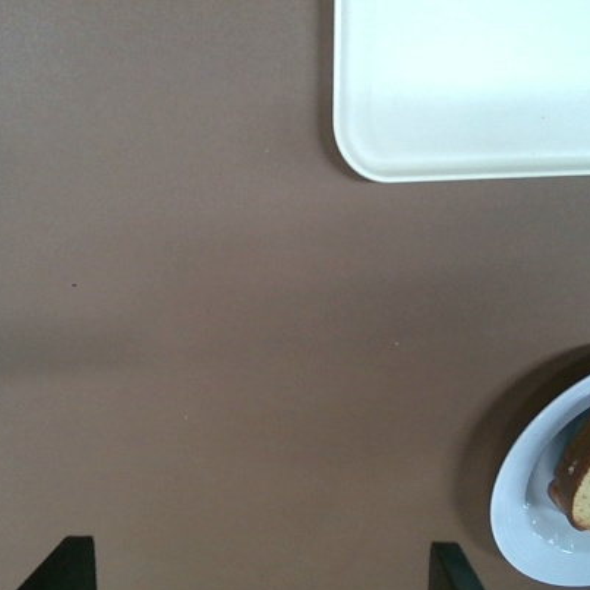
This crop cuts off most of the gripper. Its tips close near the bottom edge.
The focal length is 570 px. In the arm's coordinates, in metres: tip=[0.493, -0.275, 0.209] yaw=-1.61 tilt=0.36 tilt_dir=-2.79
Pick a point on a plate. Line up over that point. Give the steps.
Plate: at (559, 555)
Spot straight below the gripper: (232, 317)
Offset right in the image ≈ 0.254 m
Offset up in the image ≈ -0.220 m
Image right, in the arm's axes = (cos(yaw), sin(yaw)) = (cos(-1.61), sin(-1.61)) = (-0.039, -0.999)
Image up, in the arm's axes = (-sin(yaw), cos(yaw)) = (0.999, -0.039)
Move = offset right · image right + offset up · image up = 0.254 · (-0.039, -0.999) + (-0.220) · (0.999, -0.039) = (-0.230, -0.245) m
New position = tip + move = (0.493, -0.275) + (-0.230, -0.245) = (0.263, -0.520) m
Distance to move = √((-0.230)² + (-0.245)²) = 0.336 m
Lined up before the move (within 0.02 m)? 0.336 ≥ 0.02, so no
